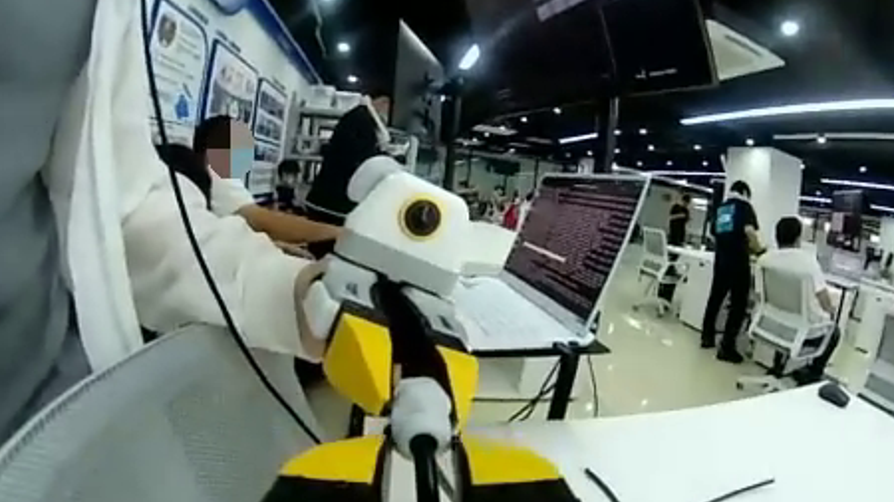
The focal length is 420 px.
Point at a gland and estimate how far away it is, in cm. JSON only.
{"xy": [420, 413], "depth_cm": 12.5}
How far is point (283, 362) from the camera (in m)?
0.35
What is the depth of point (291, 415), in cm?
33.2
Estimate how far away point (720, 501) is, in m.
0.38
